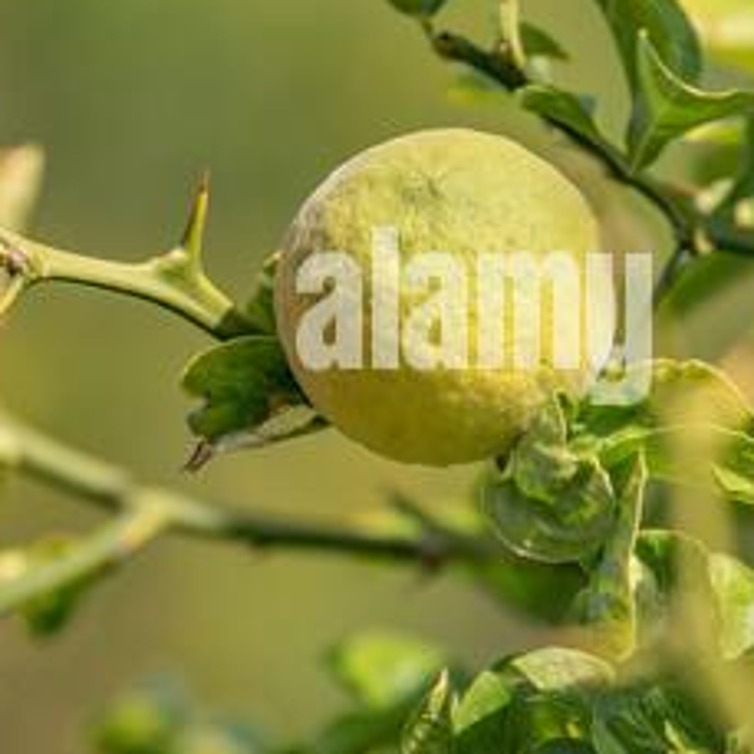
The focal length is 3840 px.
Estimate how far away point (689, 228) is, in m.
0.504
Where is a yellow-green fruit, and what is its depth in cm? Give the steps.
Location: (469, 235)
Edges: (409, 462), (475, 133)
Size in the image = √((475 - 409)² + (462 - 133)²) = 336 px
Actual size ≈ 3.9 cm
Depth = focal length × actual size / size in the image = 3840 × 3.9 / 336 = 44.6 cm
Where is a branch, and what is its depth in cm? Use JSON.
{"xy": [126, 278], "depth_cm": 45.6}
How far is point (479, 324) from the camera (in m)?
0.448
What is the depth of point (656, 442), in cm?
45.6
